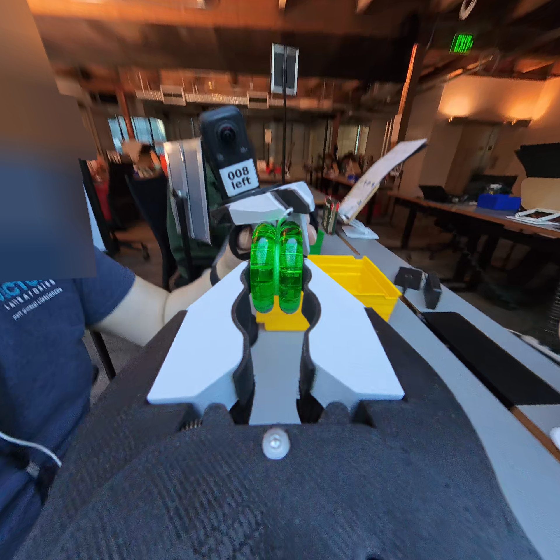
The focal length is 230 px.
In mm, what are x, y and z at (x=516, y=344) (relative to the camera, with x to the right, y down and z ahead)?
(495, 136, 493)

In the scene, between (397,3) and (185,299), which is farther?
(397,3)

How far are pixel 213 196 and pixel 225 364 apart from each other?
1.151m

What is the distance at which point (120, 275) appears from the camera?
0.369 metres

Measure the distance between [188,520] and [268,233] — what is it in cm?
11.1

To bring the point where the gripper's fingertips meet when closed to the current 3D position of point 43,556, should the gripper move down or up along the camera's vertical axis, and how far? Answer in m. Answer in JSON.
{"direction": "down", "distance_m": 0.060}

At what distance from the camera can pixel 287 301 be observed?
125 mm

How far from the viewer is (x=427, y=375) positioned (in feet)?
0.224

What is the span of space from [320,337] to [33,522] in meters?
0.362

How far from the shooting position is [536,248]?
4.783 feet

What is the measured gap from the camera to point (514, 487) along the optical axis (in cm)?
27.2

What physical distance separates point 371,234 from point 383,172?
317 mm

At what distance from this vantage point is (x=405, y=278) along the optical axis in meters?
0.712

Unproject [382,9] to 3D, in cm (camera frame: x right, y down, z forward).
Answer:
(166.7, -440.5, 383.0)

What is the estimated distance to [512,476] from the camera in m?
0.282

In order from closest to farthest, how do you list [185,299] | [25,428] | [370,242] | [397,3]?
[25,428] < [185,299] < [370,242] < [397,3]

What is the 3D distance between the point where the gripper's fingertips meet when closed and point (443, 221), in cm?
265.9

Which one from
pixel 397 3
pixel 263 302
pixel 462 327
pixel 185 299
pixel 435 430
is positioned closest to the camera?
pixel 435 430

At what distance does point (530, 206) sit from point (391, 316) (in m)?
1.929

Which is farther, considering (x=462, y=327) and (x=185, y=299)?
(x=462, y=327)

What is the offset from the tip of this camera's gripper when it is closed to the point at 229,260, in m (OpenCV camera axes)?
(-0.066, -0.014, 0.166)

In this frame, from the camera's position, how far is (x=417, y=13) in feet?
12.268

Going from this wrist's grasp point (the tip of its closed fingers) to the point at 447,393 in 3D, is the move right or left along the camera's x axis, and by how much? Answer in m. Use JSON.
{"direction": "right", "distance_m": 0.047}

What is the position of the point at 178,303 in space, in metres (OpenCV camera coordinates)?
(-0.177, 0.041, 0.410)

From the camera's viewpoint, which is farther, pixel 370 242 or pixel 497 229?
pixel 497 229

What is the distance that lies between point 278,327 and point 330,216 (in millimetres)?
882

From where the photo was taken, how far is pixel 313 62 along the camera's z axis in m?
4.099
